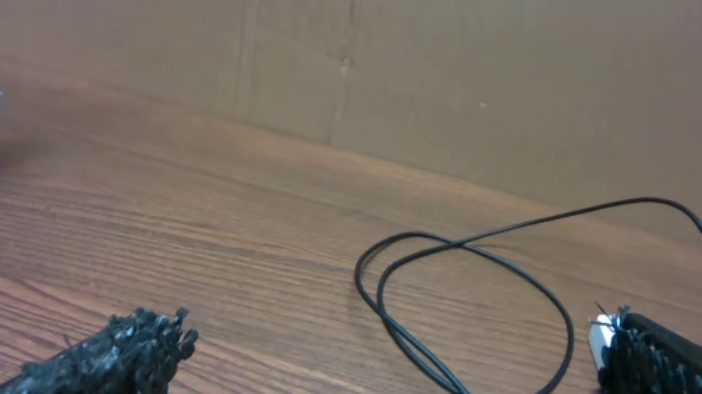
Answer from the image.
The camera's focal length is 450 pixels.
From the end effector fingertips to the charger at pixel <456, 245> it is 39 centimeters.
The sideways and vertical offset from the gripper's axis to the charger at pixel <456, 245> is 6 centimeters to the right and 20 centimeters down.
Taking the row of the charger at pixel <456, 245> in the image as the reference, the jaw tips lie below it.
